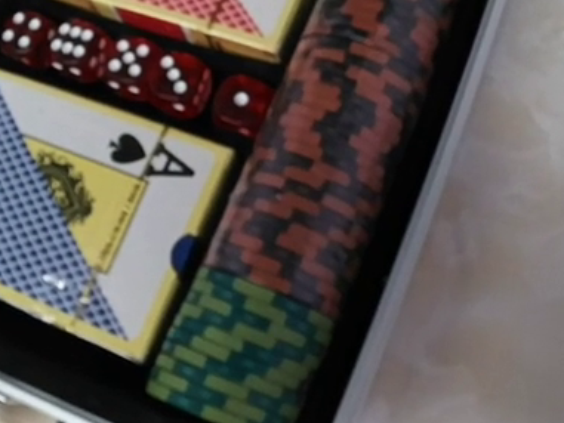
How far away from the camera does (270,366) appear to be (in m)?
0.18

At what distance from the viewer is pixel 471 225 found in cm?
22.4

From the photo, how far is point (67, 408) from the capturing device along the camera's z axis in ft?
0.62

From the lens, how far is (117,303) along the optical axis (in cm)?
20.3

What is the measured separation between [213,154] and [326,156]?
0.04 m

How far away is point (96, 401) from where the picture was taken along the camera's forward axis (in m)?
0.19

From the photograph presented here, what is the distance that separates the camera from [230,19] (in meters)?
0.22

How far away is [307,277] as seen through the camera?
0.598ft

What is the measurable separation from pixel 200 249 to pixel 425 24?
0.284 ft

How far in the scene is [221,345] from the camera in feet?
0.58

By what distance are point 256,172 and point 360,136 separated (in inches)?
1.09

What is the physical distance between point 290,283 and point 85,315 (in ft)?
0.20

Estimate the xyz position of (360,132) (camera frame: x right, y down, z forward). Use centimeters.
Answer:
(2.0, -2.0, 19.0)

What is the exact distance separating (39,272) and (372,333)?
0.09m

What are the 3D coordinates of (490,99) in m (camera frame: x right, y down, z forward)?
(0.066, -0.035, 0.234)

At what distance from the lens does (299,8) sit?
221 mm

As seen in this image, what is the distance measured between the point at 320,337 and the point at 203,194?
53 mm

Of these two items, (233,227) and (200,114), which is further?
(200,114)

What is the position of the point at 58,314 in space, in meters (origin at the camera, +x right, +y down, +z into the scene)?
(-0.062, 0.029, 0.203)

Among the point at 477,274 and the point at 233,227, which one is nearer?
the point at 233,227

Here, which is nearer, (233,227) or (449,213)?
(233,227)
